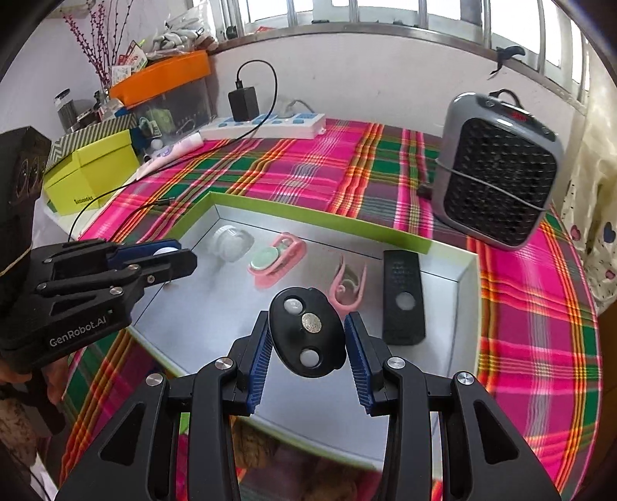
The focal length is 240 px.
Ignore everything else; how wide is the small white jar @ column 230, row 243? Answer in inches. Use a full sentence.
For the small white jar @ column 230, row 243, the width is 1.2 inches.
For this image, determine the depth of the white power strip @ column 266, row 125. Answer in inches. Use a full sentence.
From the lens, the white power strip @ column 266, row 125 is about 14.1 inches away.
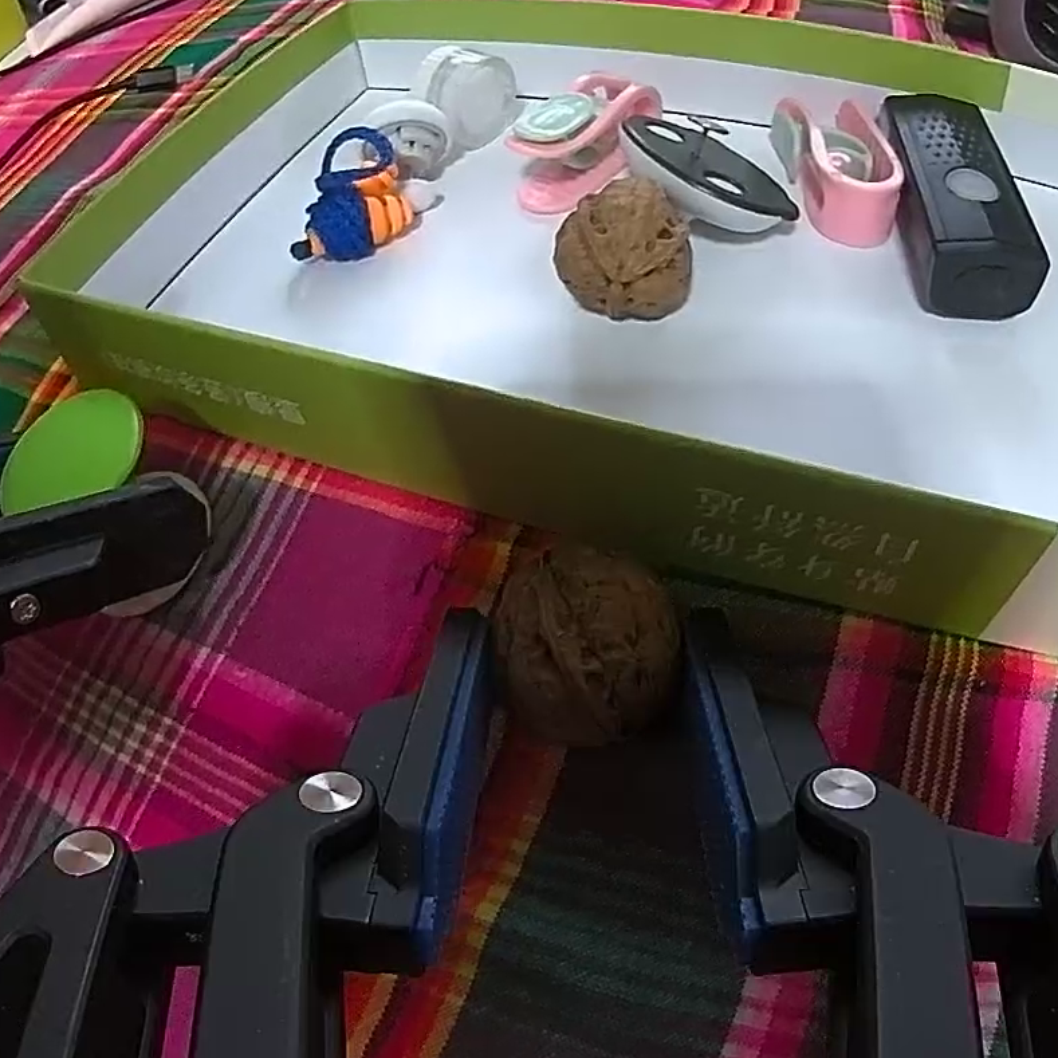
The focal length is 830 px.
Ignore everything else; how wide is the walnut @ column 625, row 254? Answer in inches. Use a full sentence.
For the walnut @ column 625, row 254, the width is 1.1 inches.
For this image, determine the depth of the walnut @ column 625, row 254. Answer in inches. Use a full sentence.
From the lens, the walnut @ column 625, row 254 is about 6.2 inches away.
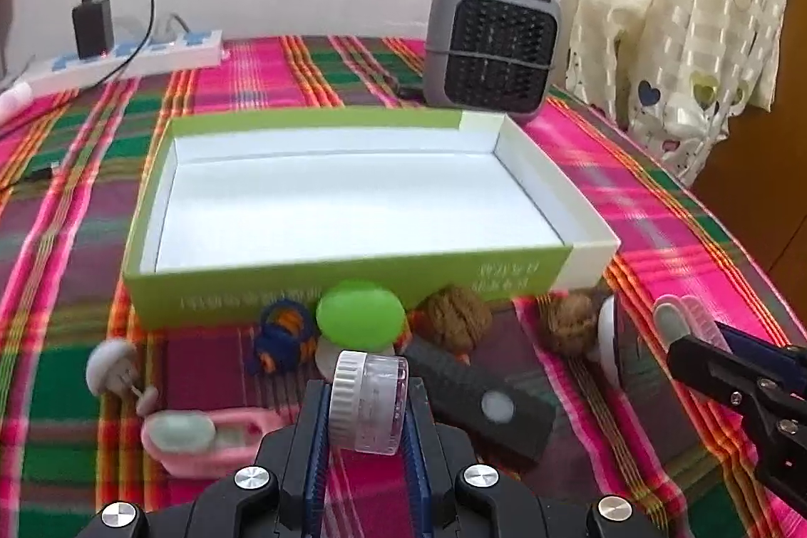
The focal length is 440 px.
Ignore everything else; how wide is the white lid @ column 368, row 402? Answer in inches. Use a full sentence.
For the white lid @ column 368, row 402, the width is 0.7 inches.
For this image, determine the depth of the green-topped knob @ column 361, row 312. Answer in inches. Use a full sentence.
From the lens, the green-topped knob @ column 361, row 312 is about 6.5 inches away.
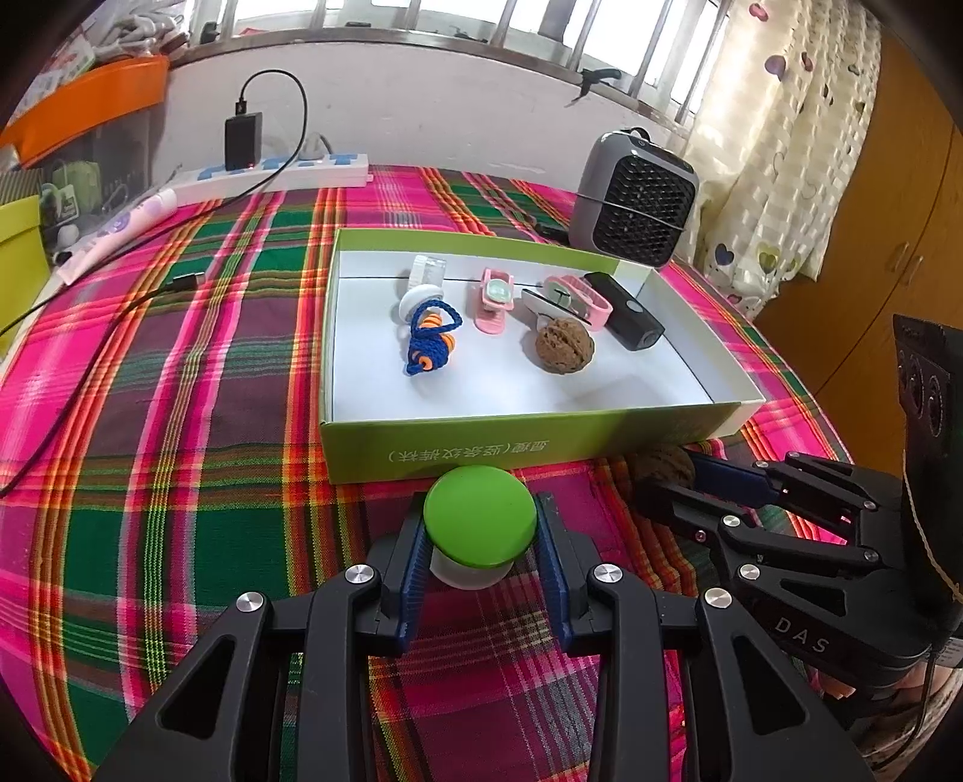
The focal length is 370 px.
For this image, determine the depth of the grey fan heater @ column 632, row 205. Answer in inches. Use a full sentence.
From the lens, the grey fan heater @ column 632, row 205 is about 10.8 inches away.
